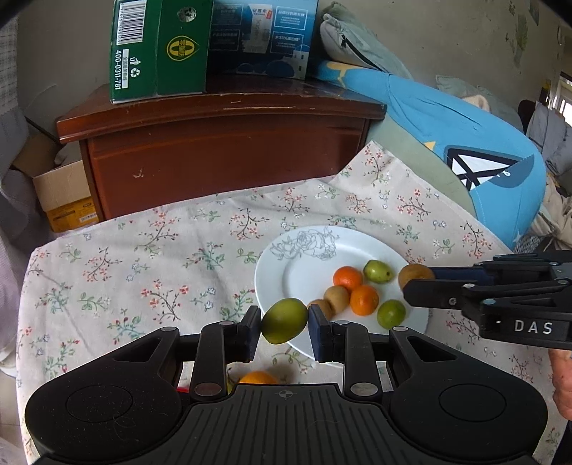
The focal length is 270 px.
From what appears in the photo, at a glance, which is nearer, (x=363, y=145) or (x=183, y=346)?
(x=183, y=346)

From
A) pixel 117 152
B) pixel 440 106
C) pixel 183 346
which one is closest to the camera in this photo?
pixel 183 346

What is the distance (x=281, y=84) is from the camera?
1.243 ft

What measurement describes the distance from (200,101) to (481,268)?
322 mm

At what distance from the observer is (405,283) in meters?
0.170

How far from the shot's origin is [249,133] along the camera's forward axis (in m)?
0.341

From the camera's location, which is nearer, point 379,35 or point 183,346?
point 183,346

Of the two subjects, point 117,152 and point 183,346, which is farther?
point 117,152

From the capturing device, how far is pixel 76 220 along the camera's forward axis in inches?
15.79

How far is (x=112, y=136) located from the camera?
0.817ft

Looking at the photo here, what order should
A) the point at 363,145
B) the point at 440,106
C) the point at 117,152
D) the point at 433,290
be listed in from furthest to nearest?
the point at 363,145, the point at 440,106, the point at 117,152, the point at 433,290

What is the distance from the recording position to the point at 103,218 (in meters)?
0.316

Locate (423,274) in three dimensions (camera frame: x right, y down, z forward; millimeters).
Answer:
(95, 19, 169)

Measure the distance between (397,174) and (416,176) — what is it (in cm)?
4.3

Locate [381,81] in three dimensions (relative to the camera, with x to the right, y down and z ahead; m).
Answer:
(0.172, -0.299, 0.393)

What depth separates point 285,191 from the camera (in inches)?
17.10

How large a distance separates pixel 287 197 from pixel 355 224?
0.387ft

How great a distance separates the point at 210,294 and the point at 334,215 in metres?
0.223

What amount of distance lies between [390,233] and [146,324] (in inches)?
13.99

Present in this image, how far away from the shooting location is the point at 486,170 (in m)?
0.277

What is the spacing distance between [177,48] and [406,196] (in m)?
0.383

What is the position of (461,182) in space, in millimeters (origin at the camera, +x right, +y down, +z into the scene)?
(250, -93, 315)

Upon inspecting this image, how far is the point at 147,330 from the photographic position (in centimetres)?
22.8
